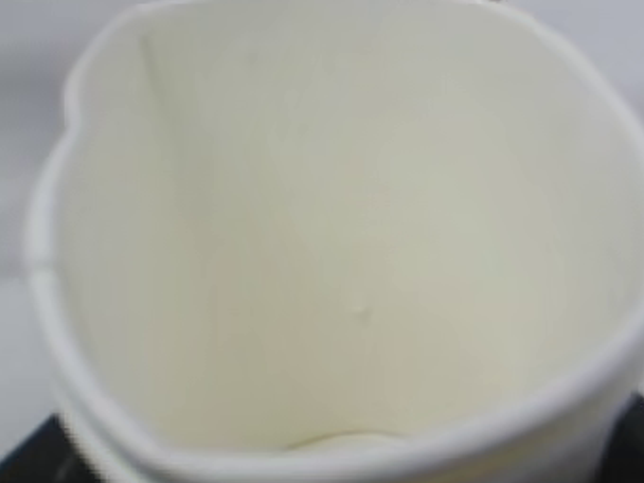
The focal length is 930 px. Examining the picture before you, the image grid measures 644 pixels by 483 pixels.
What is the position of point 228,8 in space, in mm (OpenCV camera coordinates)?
(-11, -28, 113)

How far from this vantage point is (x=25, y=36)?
379mm

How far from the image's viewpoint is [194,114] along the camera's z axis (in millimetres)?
117

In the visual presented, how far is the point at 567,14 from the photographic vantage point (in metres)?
0.380

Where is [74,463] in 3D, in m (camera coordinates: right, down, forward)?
(-0.024, 0.021, 0.091)

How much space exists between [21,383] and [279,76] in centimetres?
13.8

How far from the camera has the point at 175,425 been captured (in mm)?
131

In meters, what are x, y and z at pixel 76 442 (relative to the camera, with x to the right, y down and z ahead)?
(-0.024, 0.020, 0.094)

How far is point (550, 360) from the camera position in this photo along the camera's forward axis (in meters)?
0.115

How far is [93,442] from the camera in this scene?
0.093m

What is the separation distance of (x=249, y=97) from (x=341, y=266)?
3.0 cm

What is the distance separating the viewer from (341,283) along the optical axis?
13.7cm

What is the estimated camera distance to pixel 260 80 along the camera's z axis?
4.63 inches

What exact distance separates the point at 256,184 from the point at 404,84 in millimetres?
25

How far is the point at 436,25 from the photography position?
4.32 inches
